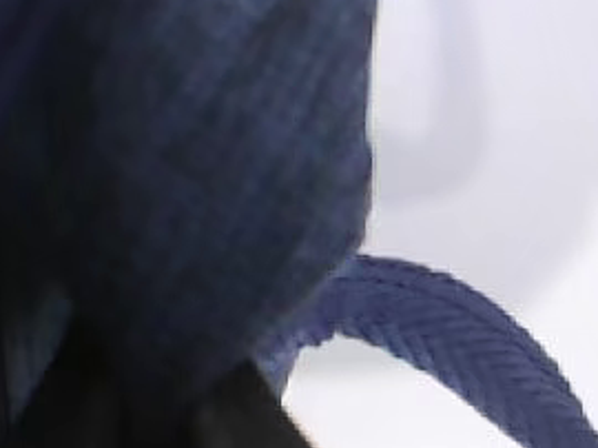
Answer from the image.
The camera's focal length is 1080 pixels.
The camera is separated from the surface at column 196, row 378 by 98 mm.
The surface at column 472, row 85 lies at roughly 306 mm from the camera.
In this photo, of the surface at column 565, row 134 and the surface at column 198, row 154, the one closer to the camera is the surface at column 198, row 154.
